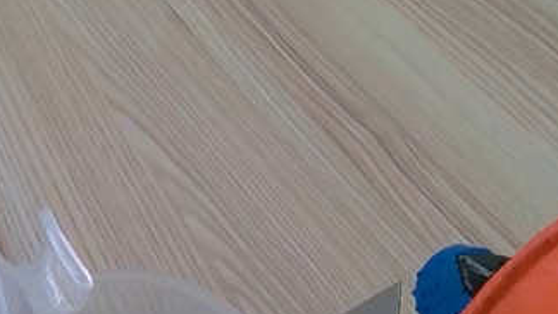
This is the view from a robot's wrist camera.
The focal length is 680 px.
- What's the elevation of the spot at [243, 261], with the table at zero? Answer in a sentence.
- It's 0.0 centimetres up.
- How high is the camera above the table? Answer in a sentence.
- The camera is at 25.2 centimetres.
